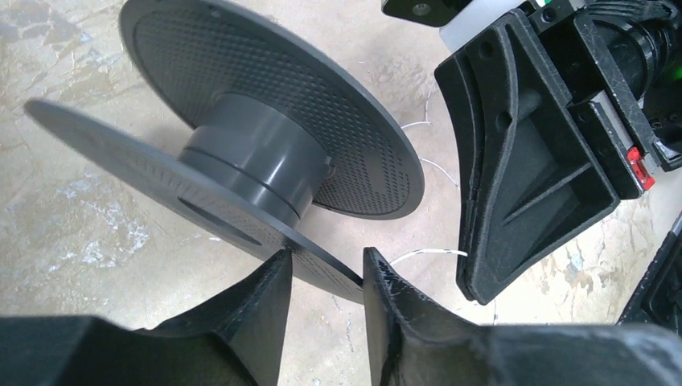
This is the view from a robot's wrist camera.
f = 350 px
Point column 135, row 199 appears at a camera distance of 27.8 cm.
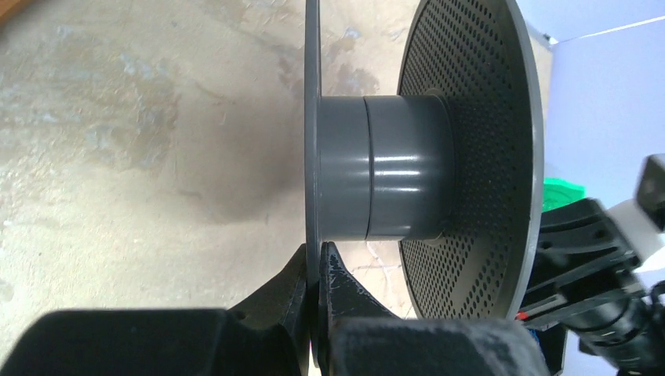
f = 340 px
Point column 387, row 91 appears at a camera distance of 38.6 cm.
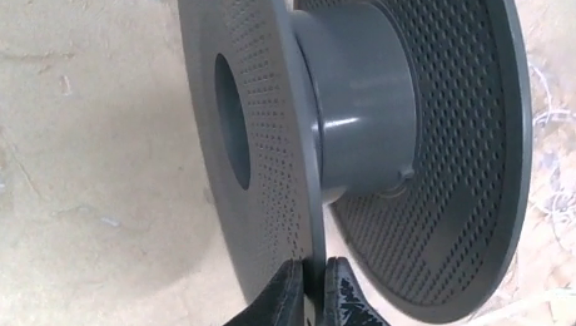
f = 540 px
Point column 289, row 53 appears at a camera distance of 13.1 cm.
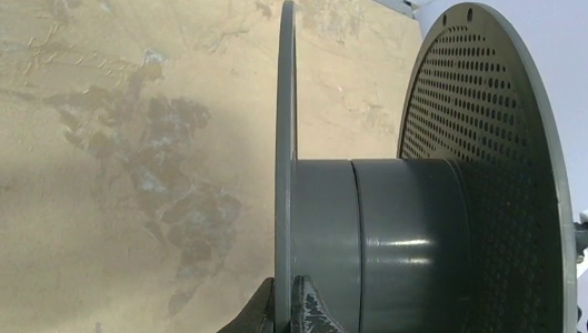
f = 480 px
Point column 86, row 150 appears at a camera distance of 32.5 cm.
